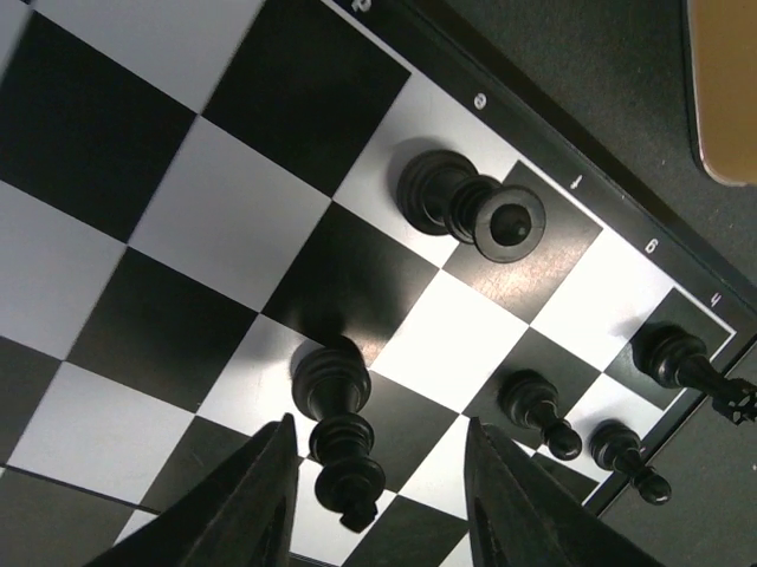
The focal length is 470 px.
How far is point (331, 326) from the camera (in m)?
0.11
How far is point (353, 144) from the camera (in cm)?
10.0
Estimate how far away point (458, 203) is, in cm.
8.1
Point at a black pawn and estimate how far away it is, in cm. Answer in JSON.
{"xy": [529, 395], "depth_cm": 12.6}
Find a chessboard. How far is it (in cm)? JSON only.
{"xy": [204, 152], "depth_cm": 9.4}
